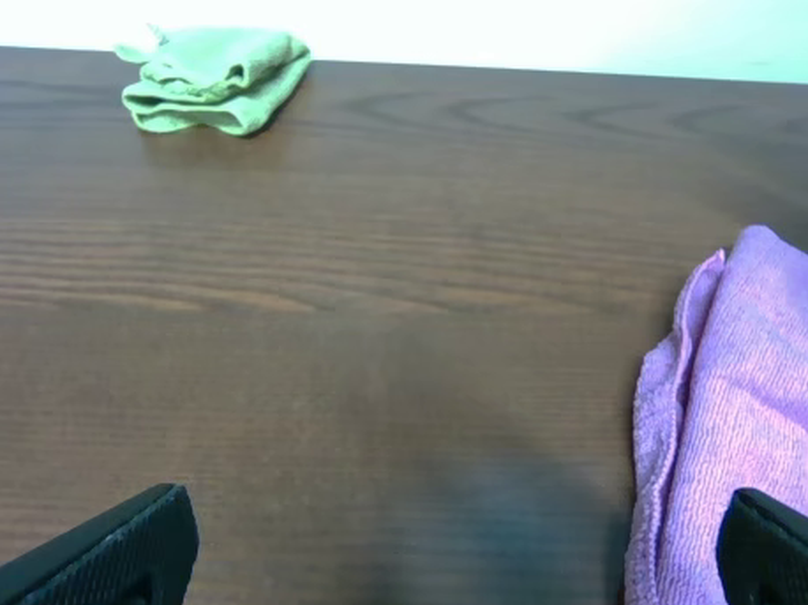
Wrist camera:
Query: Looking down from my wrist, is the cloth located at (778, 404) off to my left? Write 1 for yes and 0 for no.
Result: 0
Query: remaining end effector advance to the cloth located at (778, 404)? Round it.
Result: 14 centimeters
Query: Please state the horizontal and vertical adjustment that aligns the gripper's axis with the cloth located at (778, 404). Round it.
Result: right by 15 centimeters, down by 8 centimeters
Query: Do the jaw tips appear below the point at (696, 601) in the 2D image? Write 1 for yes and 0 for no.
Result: 0
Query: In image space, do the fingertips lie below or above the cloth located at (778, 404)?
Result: below
